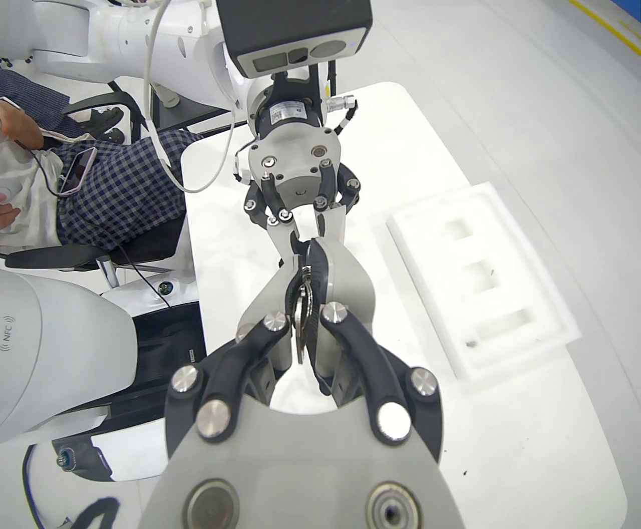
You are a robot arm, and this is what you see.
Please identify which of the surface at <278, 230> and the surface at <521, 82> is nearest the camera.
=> the surface at <278, 230>
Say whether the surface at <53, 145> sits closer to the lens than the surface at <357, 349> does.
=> no
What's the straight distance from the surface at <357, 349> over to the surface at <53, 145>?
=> 1.115 meters
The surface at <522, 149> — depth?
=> 1.177 meters
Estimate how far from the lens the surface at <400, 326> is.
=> 0.416 meters
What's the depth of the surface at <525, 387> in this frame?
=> 0.361 meters
